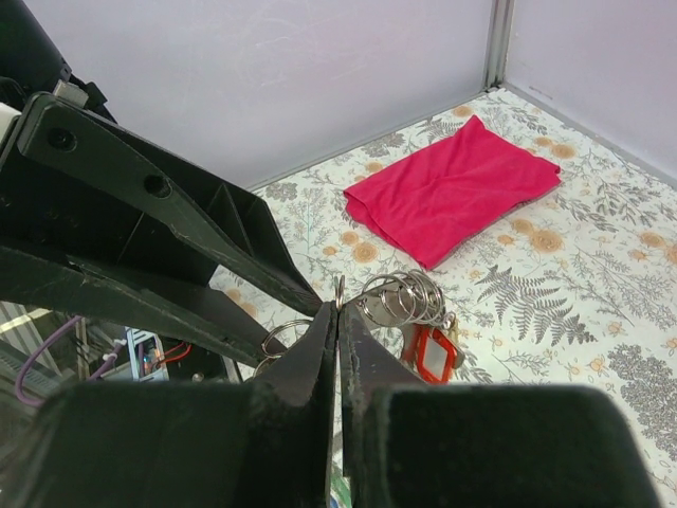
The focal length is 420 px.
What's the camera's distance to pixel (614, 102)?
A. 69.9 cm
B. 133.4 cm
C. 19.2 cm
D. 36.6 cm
A.
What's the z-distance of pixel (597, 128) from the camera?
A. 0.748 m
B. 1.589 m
A.
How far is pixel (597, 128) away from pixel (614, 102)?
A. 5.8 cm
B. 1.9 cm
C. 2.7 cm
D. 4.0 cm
A.
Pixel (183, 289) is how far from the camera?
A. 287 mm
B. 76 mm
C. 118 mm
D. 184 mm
D.
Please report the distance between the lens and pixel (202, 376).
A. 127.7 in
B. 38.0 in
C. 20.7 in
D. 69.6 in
C.
